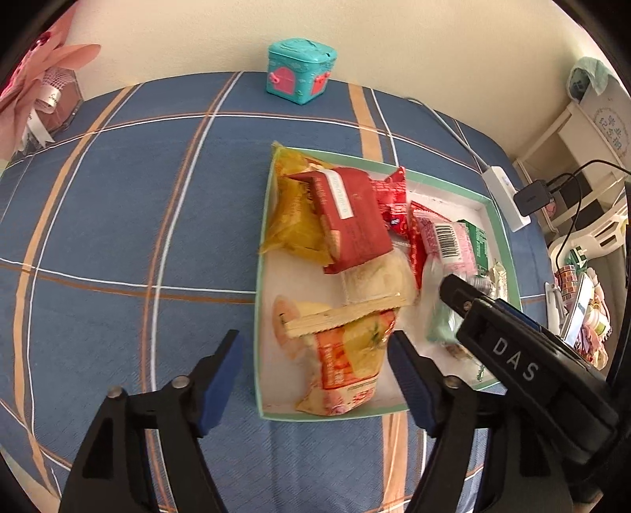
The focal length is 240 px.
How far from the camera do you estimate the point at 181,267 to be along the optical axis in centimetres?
18.4

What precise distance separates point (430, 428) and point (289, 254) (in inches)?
6.61

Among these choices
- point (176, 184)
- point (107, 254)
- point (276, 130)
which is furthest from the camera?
point (276, 130)

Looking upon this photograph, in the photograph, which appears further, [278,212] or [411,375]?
[278,212]

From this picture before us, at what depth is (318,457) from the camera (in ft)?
0.51

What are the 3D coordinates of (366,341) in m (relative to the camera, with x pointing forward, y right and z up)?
(0.121, 0.027, -0.037)

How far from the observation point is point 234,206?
21.1 centimetres

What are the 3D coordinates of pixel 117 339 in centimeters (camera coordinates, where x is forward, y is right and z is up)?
(15.0, -16.8, -5.8)

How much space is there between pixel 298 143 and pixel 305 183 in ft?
0.38

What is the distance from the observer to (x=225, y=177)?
8.59 inches

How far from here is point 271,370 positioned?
6.75 inches

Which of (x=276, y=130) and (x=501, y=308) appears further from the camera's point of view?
(x=276, y=130)

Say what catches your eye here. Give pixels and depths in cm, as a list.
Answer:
- cloth (118, 237): 17.7 cm

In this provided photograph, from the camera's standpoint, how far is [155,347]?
0.519 feet

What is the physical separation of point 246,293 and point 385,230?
0.12m

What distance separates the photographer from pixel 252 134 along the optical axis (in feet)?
0.80

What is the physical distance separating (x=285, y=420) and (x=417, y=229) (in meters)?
0.21

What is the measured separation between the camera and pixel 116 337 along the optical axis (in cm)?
15.1
